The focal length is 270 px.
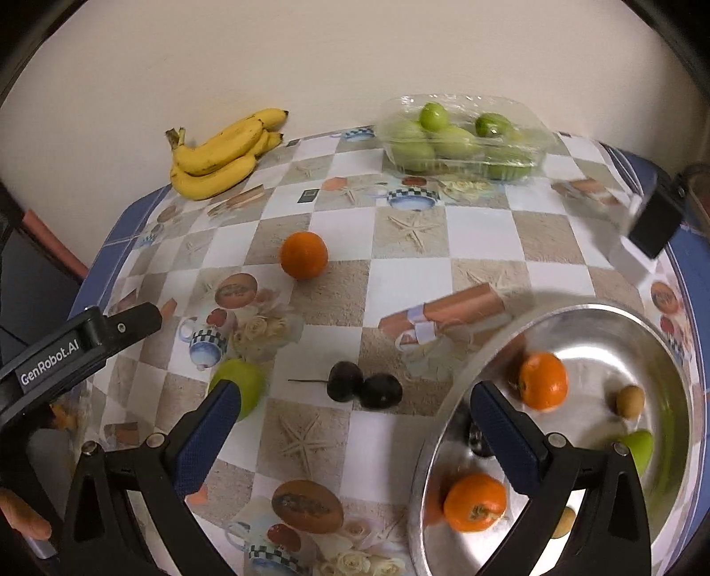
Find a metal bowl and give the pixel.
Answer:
(621, 323)

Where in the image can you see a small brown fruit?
(629, 401)

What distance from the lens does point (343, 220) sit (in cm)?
25.9

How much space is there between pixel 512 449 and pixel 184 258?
14.83 inches

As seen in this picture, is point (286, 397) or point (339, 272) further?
point (339, 272)

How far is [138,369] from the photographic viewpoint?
0.242 metres

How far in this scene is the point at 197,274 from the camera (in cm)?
28.1

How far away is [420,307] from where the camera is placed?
0.199 meters

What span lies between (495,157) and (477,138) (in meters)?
0.027

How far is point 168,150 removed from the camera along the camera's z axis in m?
0.396

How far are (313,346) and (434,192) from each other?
0.188m

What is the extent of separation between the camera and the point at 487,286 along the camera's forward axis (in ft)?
0.634

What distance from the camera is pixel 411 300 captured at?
204 millimetres

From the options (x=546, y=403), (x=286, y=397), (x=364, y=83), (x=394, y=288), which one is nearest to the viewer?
(x=546, y=403)

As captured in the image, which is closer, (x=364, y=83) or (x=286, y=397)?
(x=286, y=397)

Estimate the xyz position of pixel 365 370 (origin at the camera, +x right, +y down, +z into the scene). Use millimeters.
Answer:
(8, 46, 188)

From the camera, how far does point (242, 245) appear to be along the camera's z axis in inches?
11.06

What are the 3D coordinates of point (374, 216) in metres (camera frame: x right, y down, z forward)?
(0.020, -0.085, 0.251)

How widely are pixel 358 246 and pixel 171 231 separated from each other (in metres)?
0.319
